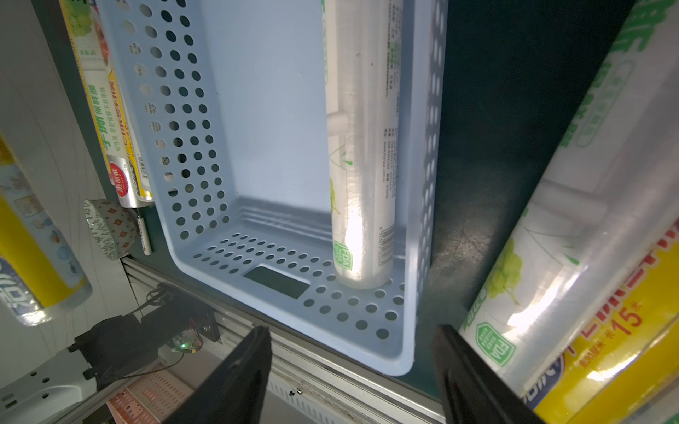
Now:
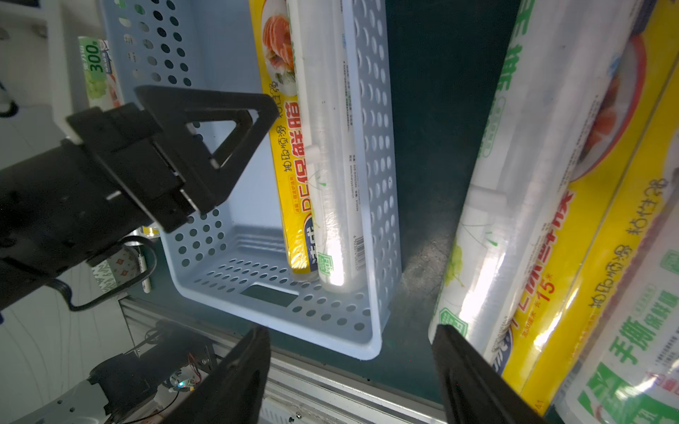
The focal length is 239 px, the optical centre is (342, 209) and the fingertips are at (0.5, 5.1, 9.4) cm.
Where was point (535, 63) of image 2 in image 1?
out of view
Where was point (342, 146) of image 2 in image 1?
[376, 116]
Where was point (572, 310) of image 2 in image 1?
[654, 349]
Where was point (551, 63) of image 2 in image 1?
out of view
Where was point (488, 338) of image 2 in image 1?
[539, 365]
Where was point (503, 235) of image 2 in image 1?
[590, 253]
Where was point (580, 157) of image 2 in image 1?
out of view
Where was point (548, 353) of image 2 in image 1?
[612, 391]
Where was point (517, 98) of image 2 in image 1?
[659, 63]
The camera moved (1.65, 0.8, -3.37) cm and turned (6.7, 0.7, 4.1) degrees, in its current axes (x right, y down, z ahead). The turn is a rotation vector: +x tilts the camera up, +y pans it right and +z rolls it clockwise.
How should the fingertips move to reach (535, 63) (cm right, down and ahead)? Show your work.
Same point in image 1: out of view, so can't triangulate
Estimated depth: about 11.7 cm
Right of the camera: about 9.5 cm
Down from the camera: about -6.7 cm
Offset = (right, down, depth) - fingertips = (9.5, -6.7, 11.7) - (0.5, 5.1, 9.4) = (9.0, -11.8, 2.3) cm
If I closed now, would that point be between the fingertips? no
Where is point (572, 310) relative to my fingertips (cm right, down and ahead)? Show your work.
Same point in image 1: (654, 349)
Lens distortion: small
Corrected for the turn = (654, 349) rotated by (-6.7, -0.7, -4.1) degrees = (679, 362)
Parallax in x = 679 - 572 = 107 px
Pixels from centre = 679 - 342 = 337 px
Depth = (focal length * move right - pixels from centre * move ahead) / parallax = (239 * 1.65 - 337 * (-3.37)) / 107 = (394.35 - (-1135.69)) / 107 = 1530.04 / 107 = 14.3 cm
Right of the camera: about 13.8 cm
Down from the camera: about 5.7 cm
Offset = (right, down, depth) - fingertips = (13.8, 5.7, 14.3) - (0.5, 5.1, 9.4) = (13.3, 0.6, 4.9) cm
If I closed now, would that point be between the fingertips? no
